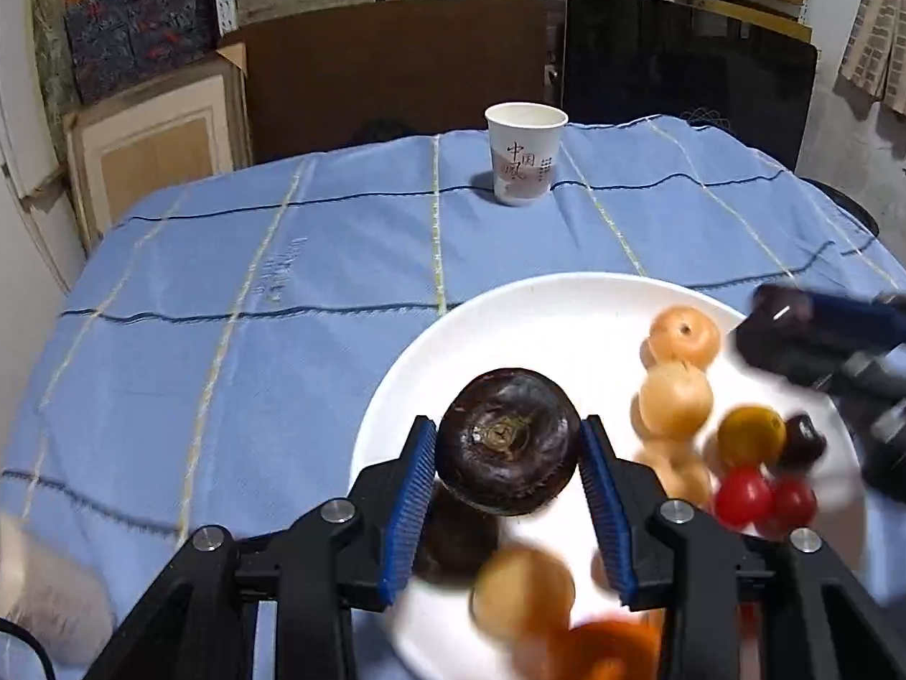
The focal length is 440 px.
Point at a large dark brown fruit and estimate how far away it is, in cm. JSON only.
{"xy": [510, 434], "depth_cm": 11.4}
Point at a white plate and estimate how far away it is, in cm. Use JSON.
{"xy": [573, 327], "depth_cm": 26.3}
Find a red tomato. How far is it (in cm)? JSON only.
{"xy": [745, 499], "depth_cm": 16.8}
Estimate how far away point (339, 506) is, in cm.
7.7
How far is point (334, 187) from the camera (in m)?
0.417
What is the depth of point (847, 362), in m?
0.100
